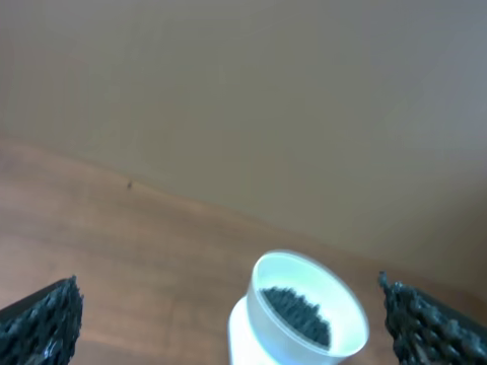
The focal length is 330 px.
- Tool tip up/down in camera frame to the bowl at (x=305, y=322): Down.
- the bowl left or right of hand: Right.
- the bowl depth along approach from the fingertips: 10.0 in.
